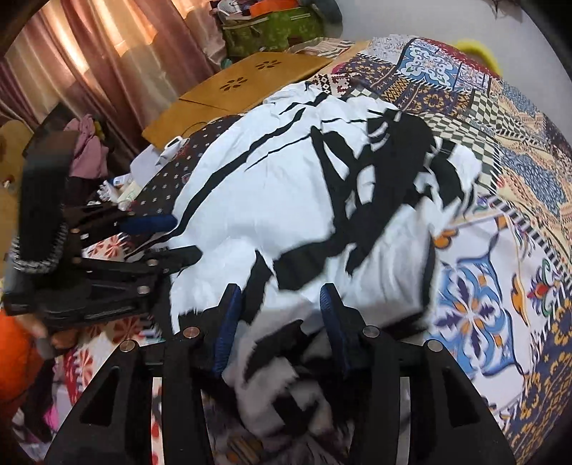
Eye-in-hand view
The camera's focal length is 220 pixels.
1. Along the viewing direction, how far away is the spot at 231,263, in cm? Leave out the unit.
14.2
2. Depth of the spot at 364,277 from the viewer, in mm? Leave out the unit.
106
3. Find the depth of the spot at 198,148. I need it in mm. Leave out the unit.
240
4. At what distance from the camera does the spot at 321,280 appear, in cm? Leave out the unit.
11.8
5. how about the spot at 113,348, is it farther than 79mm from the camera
yep
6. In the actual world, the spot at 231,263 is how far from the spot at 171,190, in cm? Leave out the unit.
13.9
